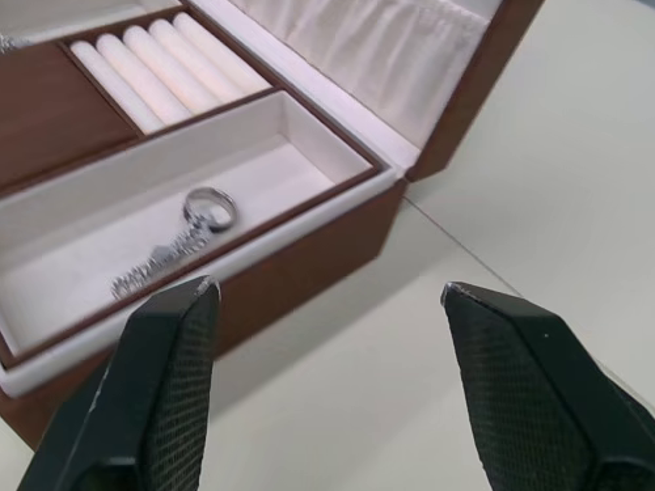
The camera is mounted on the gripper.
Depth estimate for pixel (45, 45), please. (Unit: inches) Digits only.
8.8
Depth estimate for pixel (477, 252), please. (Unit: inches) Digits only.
10.5
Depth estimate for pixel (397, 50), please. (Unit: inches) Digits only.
8.8
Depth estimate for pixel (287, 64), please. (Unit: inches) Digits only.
10.0
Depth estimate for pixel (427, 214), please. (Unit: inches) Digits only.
11.0
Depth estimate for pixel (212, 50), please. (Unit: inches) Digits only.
9.6
